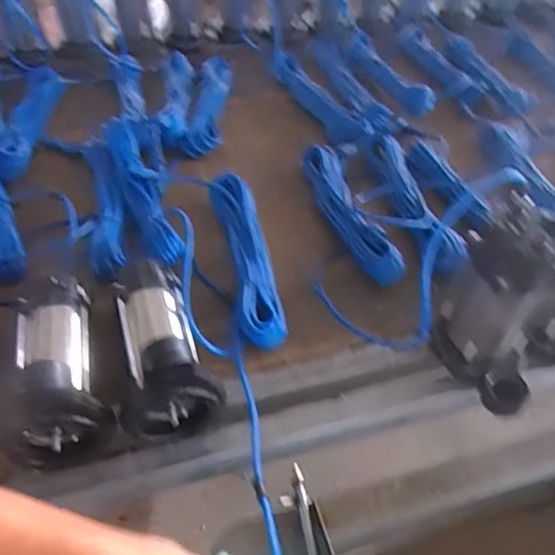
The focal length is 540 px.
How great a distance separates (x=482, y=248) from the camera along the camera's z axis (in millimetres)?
647

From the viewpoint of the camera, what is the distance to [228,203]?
881mm

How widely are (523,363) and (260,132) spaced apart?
0.644 meters

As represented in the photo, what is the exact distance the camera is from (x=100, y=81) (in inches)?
44.26

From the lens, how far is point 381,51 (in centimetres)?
147.8

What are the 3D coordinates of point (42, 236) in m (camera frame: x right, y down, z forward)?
(-0.391, -0.069, 0.899)

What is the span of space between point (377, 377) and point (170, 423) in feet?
0.962

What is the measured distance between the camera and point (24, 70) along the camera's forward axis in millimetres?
1200

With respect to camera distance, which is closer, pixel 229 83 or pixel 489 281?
pixel 489 281

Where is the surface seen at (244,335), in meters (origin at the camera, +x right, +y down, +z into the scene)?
(-0.045, 0.078, 0.732)

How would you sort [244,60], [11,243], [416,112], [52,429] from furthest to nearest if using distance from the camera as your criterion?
[244,60] > [416,112] > [11,243] > [52,429]

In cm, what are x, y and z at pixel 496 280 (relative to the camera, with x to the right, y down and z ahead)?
(24.8, 0.3, 61.2)

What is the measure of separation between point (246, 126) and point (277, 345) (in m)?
0.515

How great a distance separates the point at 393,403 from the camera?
707 millimetres

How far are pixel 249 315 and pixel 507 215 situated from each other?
351mm

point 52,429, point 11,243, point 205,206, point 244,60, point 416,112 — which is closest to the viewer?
point 52,429

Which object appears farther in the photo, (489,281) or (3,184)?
(3,184)

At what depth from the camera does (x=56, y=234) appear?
2.946 feet

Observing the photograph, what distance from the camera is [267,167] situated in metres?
1.049

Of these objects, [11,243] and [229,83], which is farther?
[229,83]

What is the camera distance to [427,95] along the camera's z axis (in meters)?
1.127

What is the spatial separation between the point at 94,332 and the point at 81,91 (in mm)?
576

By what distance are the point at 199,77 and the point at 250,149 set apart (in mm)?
239
